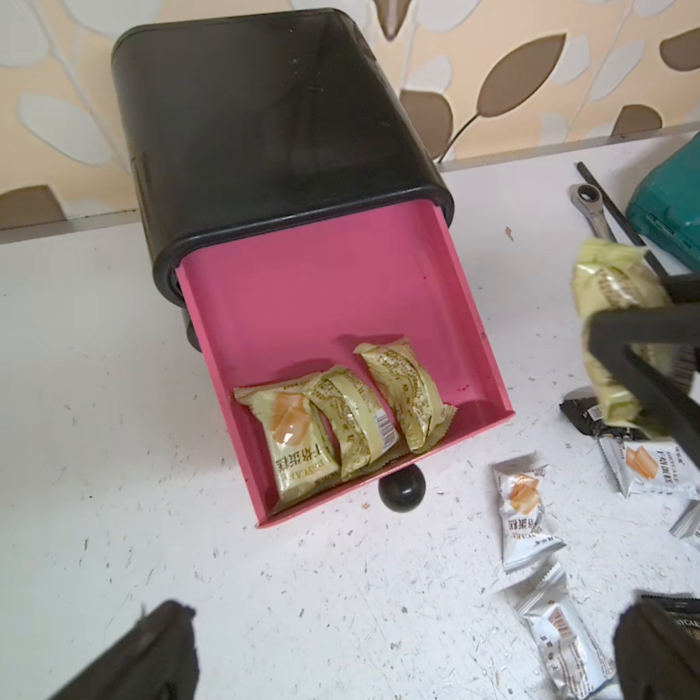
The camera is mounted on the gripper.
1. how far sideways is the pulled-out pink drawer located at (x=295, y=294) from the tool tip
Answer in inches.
3.1 in left to line up with the pulled-out pink drawer located at (x=295, y=294).
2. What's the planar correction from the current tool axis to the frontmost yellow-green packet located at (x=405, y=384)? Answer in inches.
The sideways and vertical offset from the gripper's axis to the frontmost yellow-green packet located at (x=405, y=384) is 0.1 in left and 2.0 in down.
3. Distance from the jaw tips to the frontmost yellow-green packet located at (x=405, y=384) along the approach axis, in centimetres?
Approx. 19.3 cm.
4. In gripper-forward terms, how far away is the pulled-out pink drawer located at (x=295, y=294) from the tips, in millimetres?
Around 232 mm to go.
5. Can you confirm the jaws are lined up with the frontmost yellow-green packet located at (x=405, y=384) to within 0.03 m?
No
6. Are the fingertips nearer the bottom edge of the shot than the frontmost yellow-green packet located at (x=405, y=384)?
Yes.
